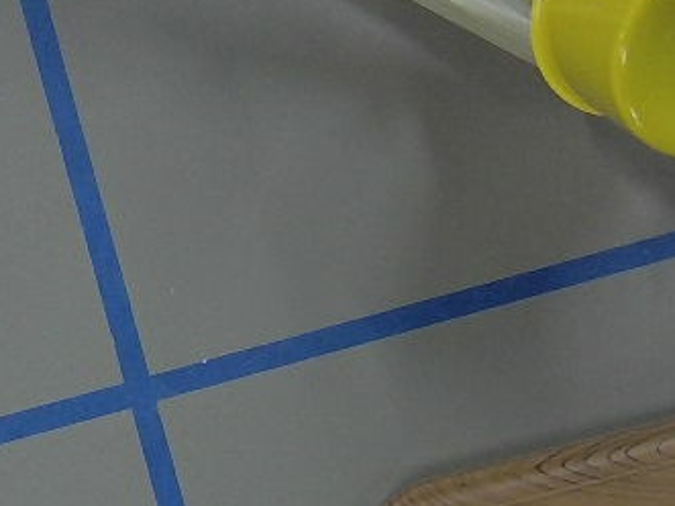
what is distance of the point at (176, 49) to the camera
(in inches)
14.6 in
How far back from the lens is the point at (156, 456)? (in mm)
351 mm
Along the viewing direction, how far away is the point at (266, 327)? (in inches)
14.3 in
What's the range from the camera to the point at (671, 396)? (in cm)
38.3 cm
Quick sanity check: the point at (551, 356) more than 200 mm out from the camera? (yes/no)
yes
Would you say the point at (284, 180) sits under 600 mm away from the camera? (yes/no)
yes
